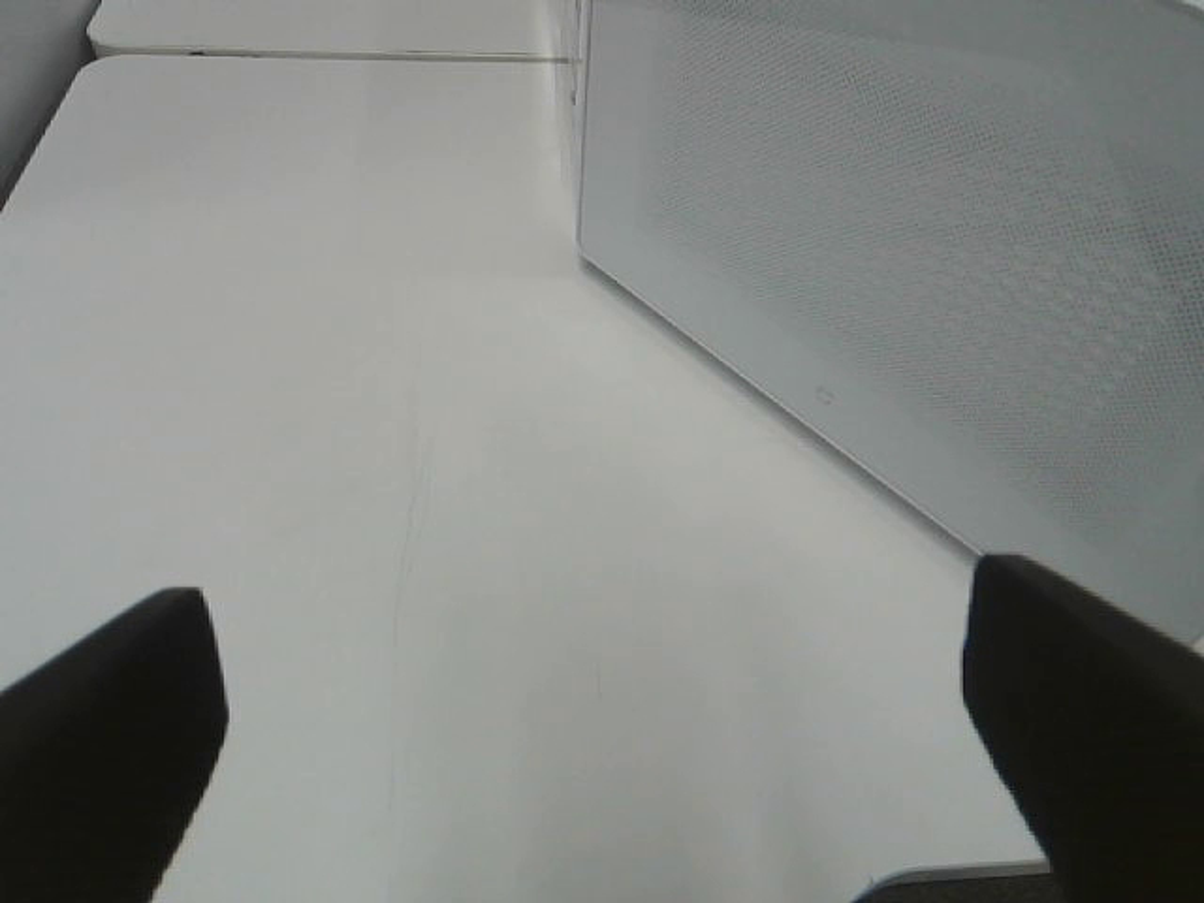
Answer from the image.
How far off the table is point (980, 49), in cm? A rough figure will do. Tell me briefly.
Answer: Its height is 22 cm.
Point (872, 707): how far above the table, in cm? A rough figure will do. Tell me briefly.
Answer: It's 0 cm up.
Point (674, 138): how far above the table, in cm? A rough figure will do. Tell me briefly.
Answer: It's 12 cm up.
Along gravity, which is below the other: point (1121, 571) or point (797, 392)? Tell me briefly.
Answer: It's point (797, 392).
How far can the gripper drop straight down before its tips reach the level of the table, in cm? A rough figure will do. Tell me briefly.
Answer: I'd estimate 25 cm.
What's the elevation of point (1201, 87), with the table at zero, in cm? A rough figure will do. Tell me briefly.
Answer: Its height is 23 cm.
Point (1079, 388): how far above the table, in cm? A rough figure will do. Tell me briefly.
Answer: It's 12 cm up.
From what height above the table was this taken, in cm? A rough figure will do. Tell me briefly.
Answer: It's 37 cm up.
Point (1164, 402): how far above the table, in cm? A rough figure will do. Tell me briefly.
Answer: It's 14 cm up.
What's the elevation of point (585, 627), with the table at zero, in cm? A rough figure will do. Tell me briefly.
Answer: Its height is 0 cm.
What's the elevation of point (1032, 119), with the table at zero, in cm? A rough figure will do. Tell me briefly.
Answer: Its height is 20 cm.
